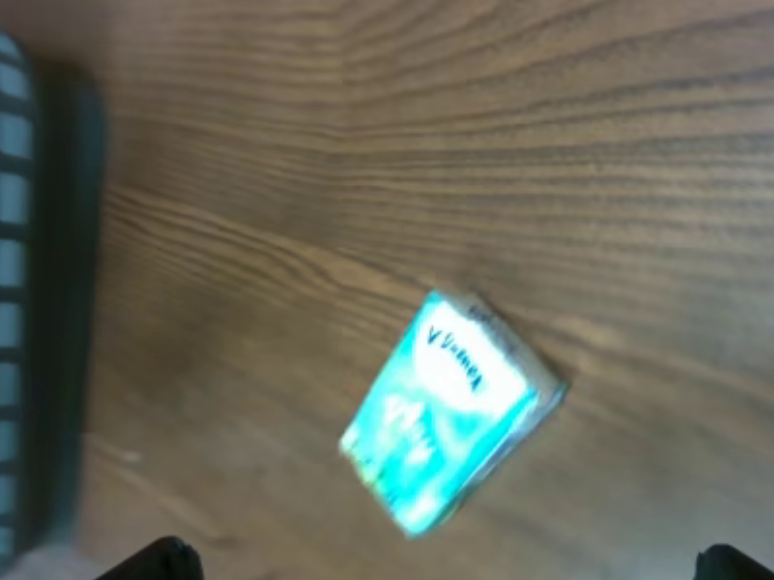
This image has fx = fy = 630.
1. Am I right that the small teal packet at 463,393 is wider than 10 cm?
No
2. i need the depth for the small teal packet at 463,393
20.3 cm
